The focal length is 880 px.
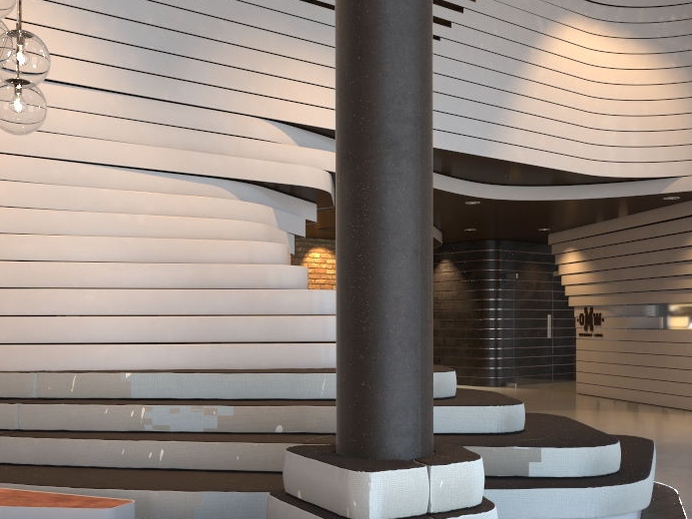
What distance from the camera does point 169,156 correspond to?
6.62 m

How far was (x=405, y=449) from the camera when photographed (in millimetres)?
3208

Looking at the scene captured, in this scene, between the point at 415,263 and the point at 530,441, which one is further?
the point at 530,441

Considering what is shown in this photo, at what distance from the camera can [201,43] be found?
693 cm

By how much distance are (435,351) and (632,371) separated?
184 inches

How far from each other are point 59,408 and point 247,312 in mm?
1368

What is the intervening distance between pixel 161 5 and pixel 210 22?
430 millimetres

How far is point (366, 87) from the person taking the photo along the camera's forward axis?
330 centimetres

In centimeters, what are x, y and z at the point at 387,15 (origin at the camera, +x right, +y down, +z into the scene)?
(15, -89, 331)

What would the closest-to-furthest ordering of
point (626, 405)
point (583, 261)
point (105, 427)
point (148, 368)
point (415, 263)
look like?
point (415, 263) → point (105, 427) → point (148, 368) → point (626, 405) → point (583, 261)

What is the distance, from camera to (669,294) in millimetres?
12160

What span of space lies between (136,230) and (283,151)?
1.69 meters

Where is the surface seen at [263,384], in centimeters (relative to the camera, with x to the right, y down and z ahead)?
(-51, 77, 532)

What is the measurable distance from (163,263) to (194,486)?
193 cm

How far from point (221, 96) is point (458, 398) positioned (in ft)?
10.3

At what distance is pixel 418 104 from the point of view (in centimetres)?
333

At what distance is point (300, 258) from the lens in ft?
45.4

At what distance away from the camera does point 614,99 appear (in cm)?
1050

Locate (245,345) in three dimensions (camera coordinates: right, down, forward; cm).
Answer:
(-65, 56, 564)

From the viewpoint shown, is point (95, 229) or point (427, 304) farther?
point (95, 229)

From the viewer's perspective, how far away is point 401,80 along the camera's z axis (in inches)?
130

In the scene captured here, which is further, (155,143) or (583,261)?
(583,261)

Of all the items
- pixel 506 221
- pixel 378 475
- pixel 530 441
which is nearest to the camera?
pixel 378 475
